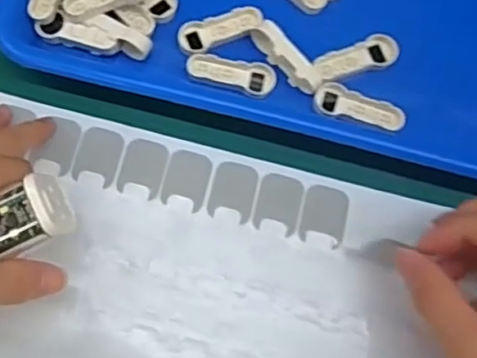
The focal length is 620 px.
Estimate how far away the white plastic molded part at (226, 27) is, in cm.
36.9
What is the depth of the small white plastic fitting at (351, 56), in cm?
36.2
